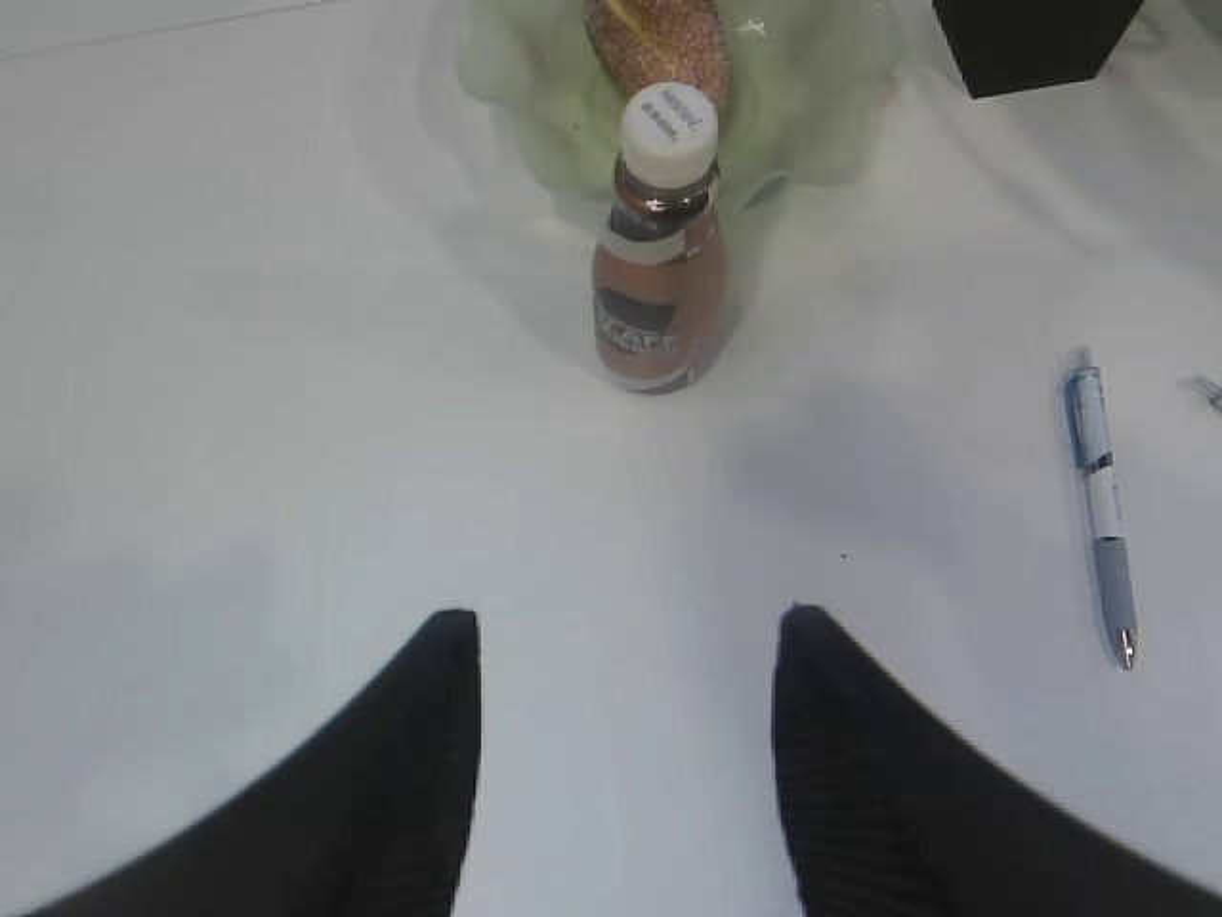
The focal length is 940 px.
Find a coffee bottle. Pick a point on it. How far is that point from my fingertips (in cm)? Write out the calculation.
Where the fingertips would meet: at (629, 675), depth ≈ 12.0 cm
Coffee bottle: at (659, 258), depth ≈ 35.2 cm
Ahead = object depth - fingertip depth = 35.2 - 12.0 = 23.2 cm
Right of the fingertips ≈ 1.6 cm
Down from the fingertips ≈ -9.5 cm
Total distance = sqrt(ahead^2 + right^2 + down^2) = sqrt(23.2^2 + 1.6^2 + (-9.5)^2) = 25.1 cm
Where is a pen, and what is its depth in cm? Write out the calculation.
Location: (1089, 419)
Edges: (1079, 353), (1126, 668)
Size in the image = sqrt((1126 - 1079)^2 + (668 - 353)^2) = 318 px
Real size ≈ 14.8 cm
Distance = focal length * real size / size in the image = 940 * 14.8 / 318 = 43.7 cm
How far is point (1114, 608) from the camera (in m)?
0.403
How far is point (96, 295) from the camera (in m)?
0.476
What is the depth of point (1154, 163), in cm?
49.7
